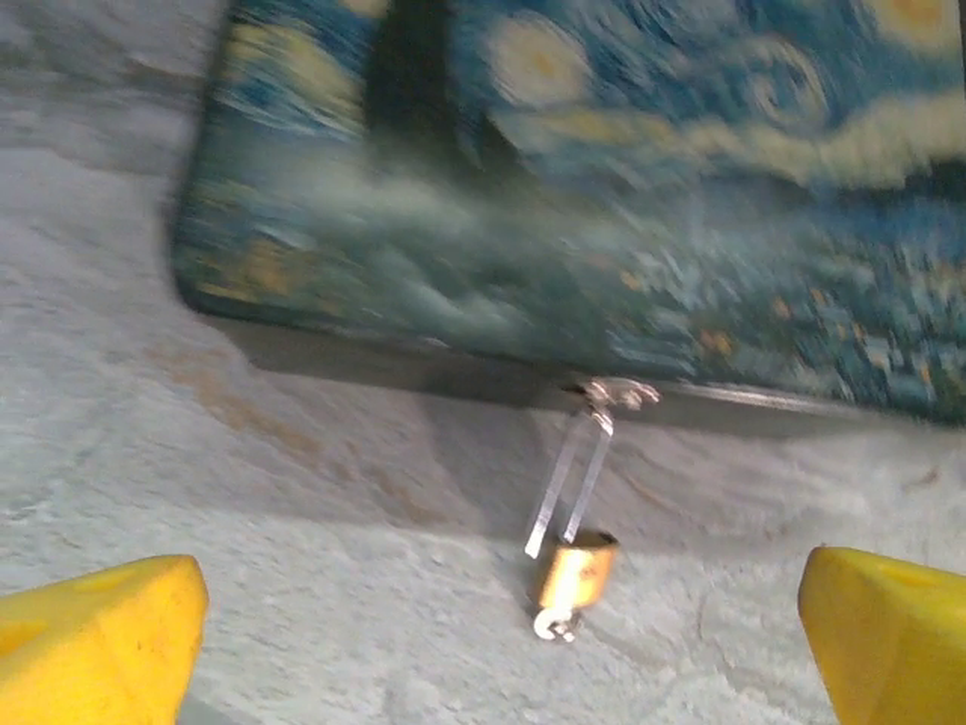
Question: If someone blew on the swirl-painted box at pixel 679,195 from the side facing away from the middle of the photo, which way would it drift in the image, left or right?
Answer: Left.

Question: Sliding the swirl-painted box at pixel 679,195 straight sideways out of the frame, which way is the shorter trip, right or left?
Answer: Right.

